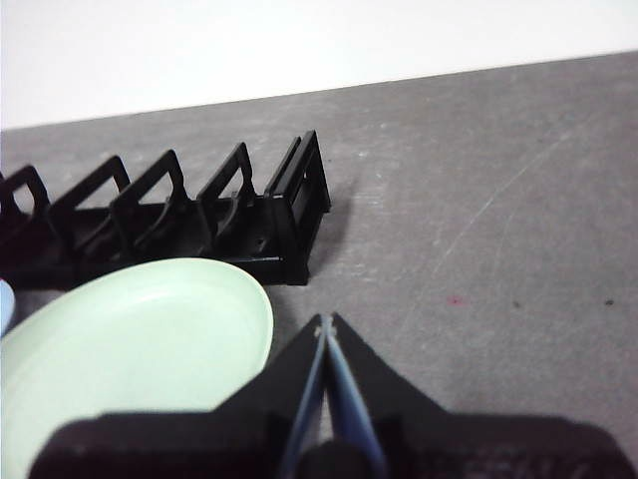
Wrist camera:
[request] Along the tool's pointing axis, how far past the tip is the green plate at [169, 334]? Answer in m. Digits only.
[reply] 0.175
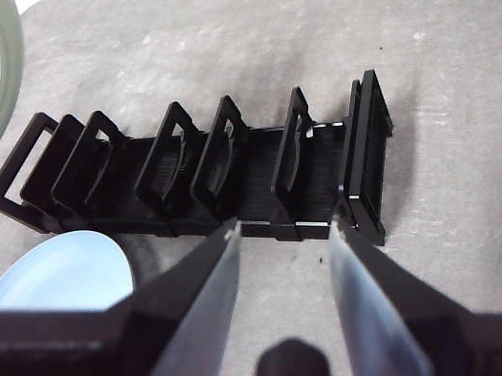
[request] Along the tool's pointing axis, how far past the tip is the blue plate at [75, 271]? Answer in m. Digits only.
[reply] 0.267
